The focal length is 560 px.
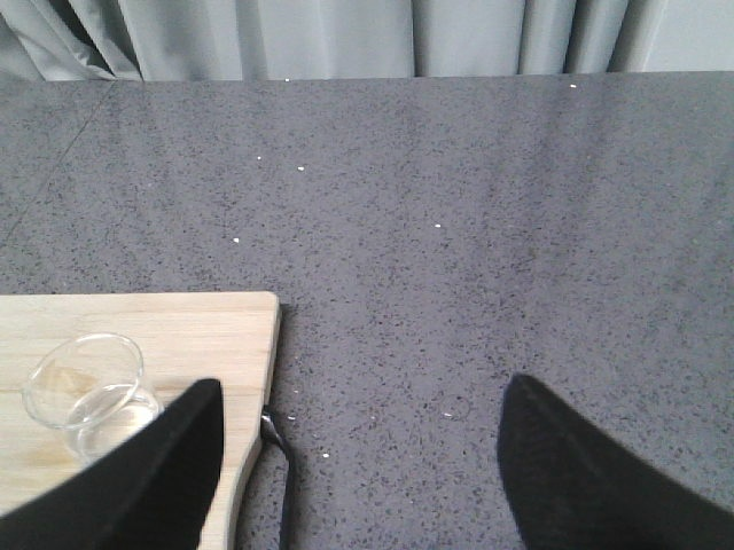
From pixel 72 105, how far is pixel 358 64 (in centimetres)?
29.6

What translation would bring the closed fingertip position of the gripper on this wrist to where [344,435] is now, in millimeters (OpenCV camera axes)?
(-15, 63, 189)

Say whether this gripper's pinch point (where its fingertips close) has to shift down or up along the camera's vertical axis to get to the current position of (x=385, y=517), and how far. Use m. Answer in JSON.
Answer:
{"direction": "down", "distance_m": 0.092}

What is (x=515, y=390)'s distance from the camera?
0.108m

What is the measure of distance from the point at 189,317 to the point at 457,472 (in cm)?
18.0

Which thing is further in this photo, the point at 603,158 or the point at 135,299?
the point at 603,158

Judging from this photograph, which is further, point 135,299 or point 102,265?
point 102,265

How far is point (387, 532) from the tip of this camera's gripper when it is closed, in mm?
181

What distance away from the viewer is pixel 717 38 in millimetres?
582

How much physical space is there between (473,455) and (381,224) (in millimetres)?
196

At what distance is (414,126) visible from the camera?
1.762ft

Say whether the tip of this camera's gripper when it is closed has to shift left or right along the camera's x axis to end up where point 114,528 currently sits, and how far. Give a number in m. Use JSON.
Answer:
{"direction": "left", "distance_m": 0.031}

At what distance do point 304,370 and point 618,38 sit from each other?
50.2 centimetres

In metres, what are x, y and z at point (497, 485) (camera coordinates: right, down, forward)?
(0.064, 0.113, 0.286)

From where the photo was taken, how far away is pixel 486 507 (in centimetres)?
27.8

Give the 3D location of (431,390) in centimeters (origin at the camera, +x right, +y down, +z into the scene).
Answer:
(3.5, 7.4, 32.6)

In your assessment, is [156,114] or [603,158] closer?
[603,158]

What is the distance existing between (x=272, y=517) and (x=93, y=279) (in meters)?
0.221

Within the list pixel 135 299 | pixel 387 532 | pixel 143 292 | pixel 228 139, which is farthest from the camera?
pixel 228 139

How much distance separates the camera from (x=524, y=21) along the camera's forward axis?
577mm

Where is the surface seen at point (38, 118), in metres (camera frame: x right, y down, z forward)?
(-0.329, -0.142, 0.560)

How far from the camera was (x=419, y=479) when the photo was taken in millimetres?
288

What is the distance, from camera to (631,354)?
34.2cm

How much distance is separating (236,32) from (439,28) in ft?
0.700

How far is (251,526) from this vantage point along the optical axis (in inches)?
10.77

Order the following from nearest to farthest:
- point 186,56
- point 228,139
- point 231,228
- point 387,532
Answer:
point 387,532, point 231,228, point 228,139, point 186,56

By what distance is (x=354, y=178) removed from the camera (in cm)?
47.9
